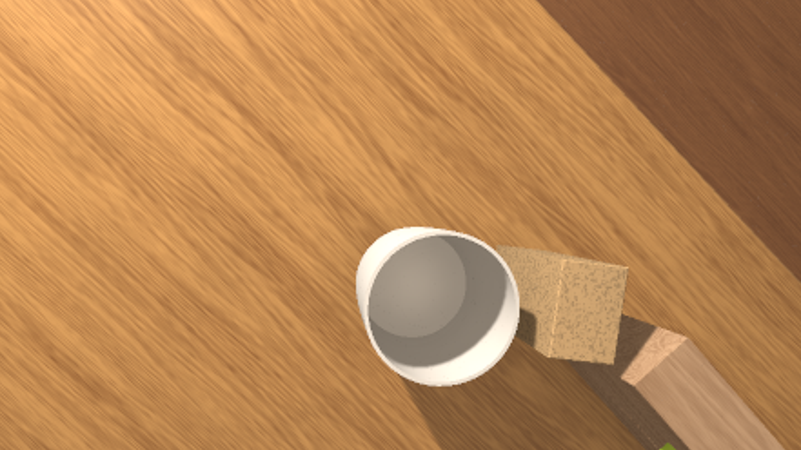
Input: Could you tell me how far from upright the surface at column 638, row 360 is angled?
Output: 0 degrees.
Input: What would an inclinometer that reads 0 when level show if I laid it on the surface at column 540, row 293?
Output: 90 degrees.
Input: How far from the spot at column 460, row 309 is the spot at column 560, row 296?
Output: 5.8 inches.
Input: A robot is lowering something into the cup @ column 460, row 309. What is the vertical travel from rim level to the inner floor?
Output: 5.1 inches.
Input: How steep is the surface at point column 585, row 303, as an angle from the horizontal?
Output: 0 degrees.
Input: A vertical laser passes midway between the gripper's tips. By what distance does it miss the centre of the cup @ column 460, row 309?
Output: 2.5 inches.
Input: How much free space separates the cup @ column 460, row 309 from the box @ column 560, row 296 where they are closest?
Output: 0.6 inches.
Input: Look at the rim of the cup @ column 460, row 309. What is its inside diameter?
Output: 3.6 inches.
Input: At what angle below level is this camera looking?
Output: 83 degrees.
